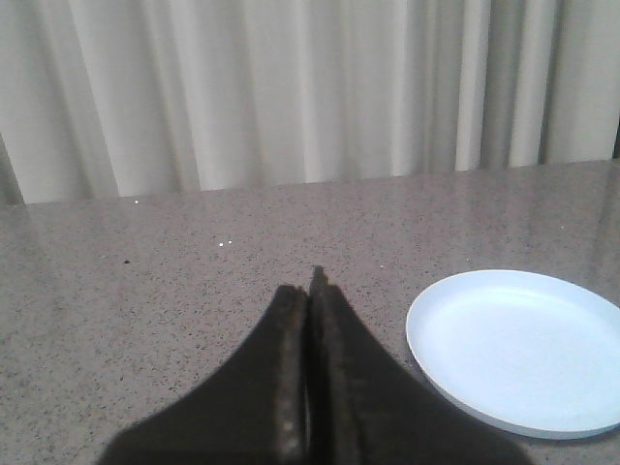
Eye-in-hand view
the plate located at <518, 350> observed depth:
39.8 cm
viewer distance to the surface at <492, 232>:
57.5 cm
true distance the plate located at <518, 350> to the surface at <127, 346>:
34.6 cm
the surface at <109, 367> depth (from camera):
42.1 cm
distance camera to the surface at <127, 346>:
44.4 cm
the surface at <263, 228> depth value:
63.7 cm
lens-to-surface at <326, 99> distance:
72.4 cm
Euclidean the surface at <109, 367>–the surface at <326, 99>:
47.6 cm
